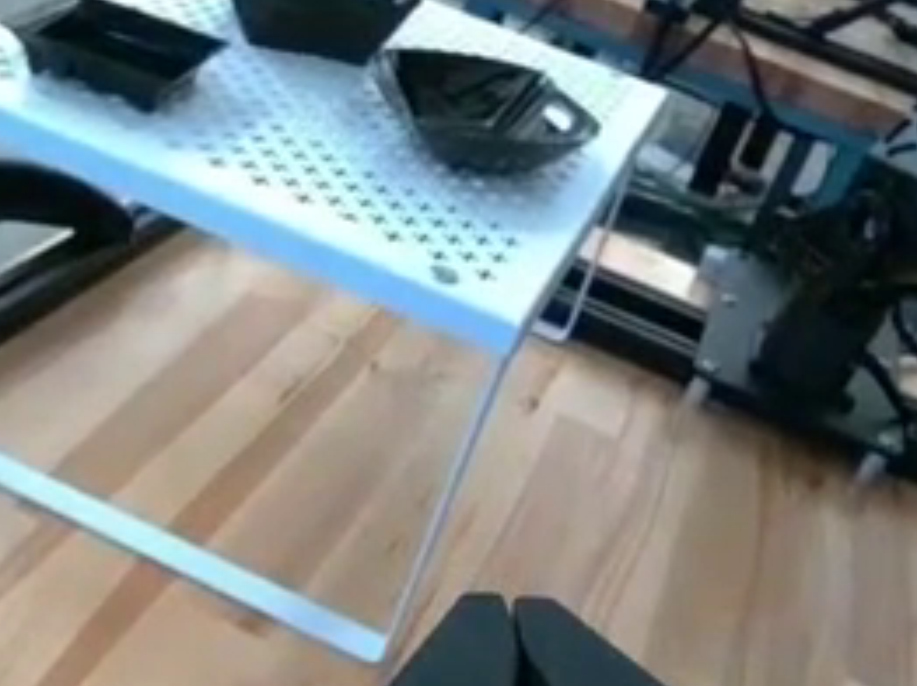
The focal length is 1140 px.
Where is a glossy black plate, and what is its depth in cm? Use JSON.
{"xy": [99, 43], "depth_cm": 41.7}
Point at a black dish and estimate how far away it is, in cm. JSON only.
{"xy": [323, 8], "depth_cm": 46.6}
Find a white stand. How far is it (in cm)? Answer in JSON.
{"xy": [278, 159], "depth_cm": 39.0}
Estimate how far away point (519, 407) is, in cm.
60.9
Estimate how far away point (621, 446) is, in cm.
60.4
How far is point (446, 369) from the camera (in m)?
0.619
